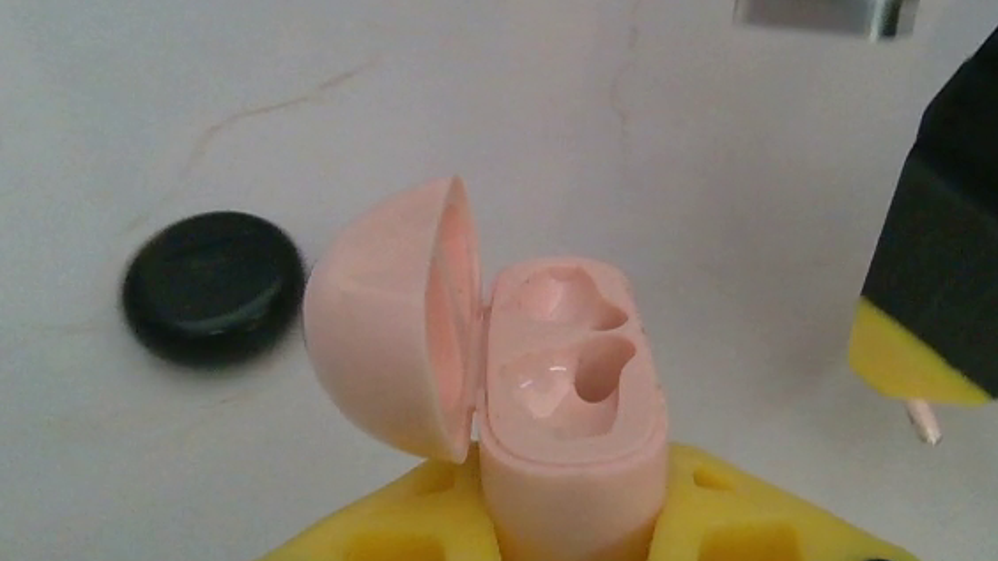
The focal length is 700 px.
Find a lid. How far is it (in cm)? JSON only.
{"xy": [391, 308], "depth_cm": 6.6}
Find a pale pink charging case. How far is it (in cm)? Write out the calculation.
Position in the image: (552, 361)
Edges: (358, 221), (656, 513)
Size in the image = √((656 − 358)² + (513 − 221)²) = 417 px
Physical size ≈ 4.5 cm
Distance = focal length × physical size ÷ size in the image = 700 × 4.5 ÷ 417 = 7.6 cm
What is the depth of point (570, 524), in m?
0.067
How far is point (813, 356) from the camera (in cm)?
22.9
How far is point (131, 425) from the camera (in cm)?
18.3
